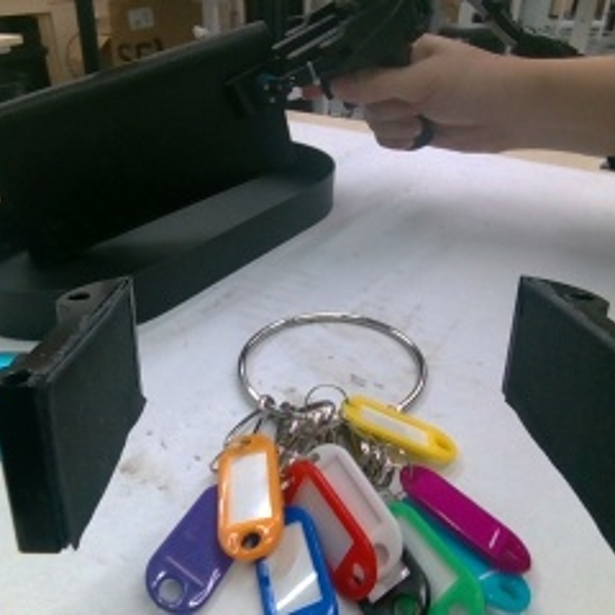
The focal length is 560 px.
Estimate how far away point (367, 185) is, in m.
0.476
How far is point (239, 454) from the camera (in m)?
0.203
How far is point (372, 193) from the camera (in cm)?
46.0
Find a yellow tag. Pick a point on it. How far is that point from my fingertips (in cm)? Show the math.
Where the fingertips would meet: pixel (321, 343), depth ~ 11.4 cm
Yellow tag: pixel (370, 416), depth ~ 21.9 cm
Ahead = object depth - fingertip depth = 21.9 - 11.4 = 10.5 cm
Right of the fingertips ~ 2.8 cm
Down from the fingertips ~ 3.5 cm
Distance = sqrt(ahead**2 + right**2 + down**2) = sqrt(10.5**2 + 2.8**2 + 3.5**2) = 11.4 cm
